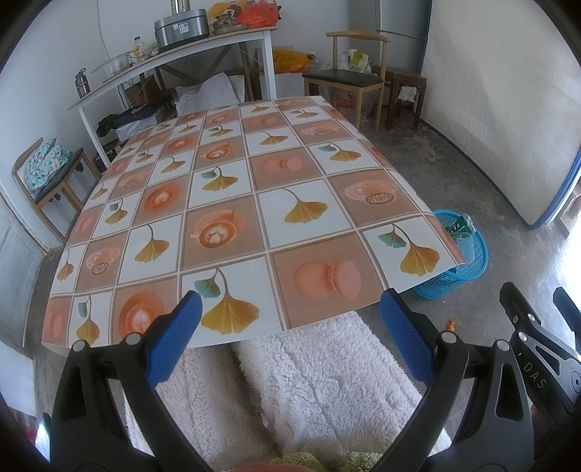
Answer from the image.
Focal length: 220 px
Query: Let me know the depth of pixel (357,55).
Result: Roughly 150.2 centimeters from the viewpoint.
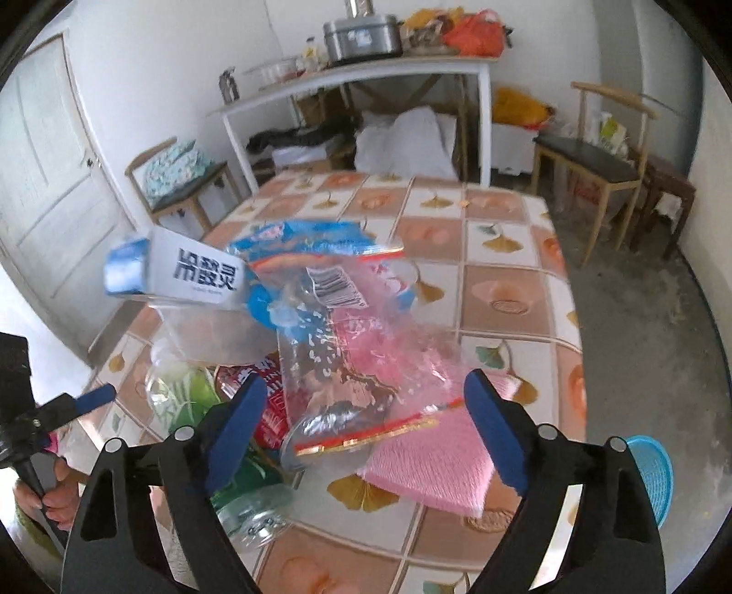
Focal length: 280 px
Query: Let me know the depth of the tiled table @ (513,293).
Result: Roughly 26.8 centimeters from the viewpoint.
